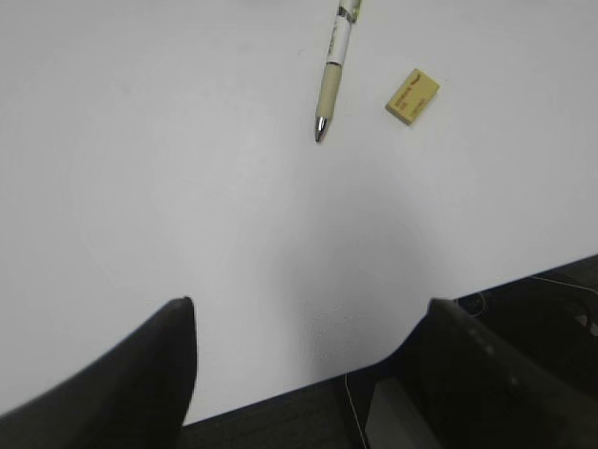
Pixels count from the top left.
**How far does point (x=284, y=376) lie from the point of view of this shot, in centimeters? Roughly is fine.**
30 centimeters

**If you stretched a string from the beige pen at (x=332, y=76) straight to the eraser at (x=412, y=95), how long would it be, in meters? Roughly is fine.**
0.05 meters

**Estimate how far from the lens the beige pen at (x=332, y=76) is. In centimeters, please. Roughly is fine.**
30 centimeters

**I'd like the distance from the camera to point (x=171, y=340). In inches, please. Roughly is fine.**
4 inches

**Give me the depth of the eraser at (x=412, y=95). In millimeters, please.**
294 millimeters

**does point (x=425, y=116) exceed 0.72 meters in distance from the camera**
Nope

